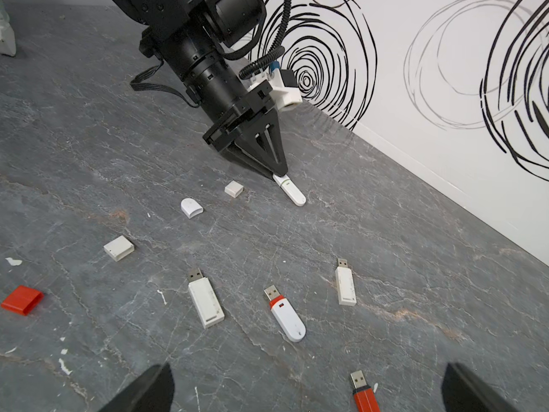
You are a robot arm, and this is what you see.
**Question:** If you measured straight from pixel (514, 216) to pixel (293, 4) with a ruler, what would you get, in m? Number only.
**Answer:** 0.586

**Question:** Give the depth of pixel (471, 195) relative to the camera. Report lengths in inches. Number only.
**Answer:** 20.0

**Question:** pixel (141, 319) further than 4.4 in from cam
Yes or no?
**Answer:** Yes

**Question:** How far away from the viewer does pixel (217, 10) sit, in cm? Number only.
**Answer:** 31.8

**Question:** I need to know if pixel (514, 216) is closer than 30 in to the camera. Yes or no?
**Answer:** Yes

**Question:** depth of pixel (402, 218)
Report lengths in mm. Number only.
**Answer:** 421

